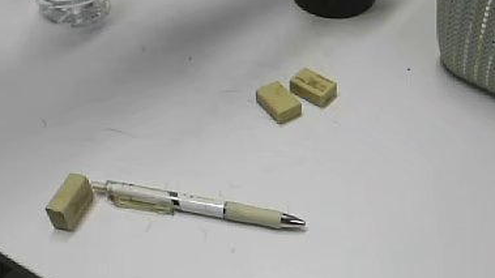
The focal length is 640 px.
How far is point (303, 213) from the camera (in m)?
0.432
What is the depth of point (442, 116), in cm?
49.8
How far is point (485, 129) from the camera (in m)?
0.491
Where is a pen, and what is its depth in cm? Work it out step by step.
Position in the image: (127, 196)
Endpoints: (94, 190), (304, 225)
Size in pixels = √((304 - 94)² + (225 - 190)²) = 213 px
Real size ≈ 14.5 cm
Distance from the camera = focal length × real size / size in pixels = 640 × 14.5 / 213 = 43.6 cm
